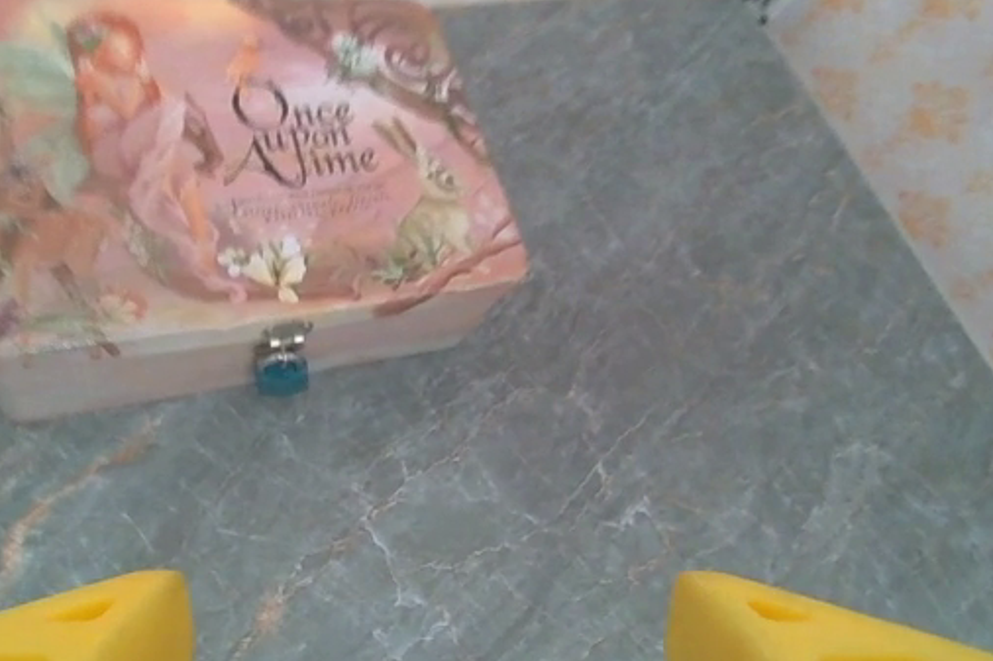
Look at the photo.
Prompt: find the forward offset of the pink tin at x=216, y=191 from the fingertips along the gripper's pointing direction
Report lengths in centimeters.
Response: About 25.6 centimeters, forward only.

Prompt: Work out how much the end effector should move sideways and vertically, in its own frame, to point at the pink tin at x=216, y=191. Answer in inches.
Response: The alignment correction needed for the pink tin at x=216, y=191 in the gripper's frame is 3.6 inches to the left and 0.9 inches down.

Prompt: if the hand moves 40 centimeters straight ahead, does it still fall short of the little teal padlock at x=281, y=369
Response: No

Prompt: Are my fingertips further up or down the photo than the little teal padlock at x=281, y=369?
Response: In the photo, the fingertips appear further down.

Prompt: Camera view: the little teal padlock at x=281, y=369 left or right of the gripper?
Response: Left, I think.

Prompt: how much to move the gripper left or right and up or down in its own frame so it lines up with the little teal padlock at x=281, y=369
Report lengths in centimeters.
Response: Move the gripper 6.7 centimeters to the left and 10.1 centimeters down.

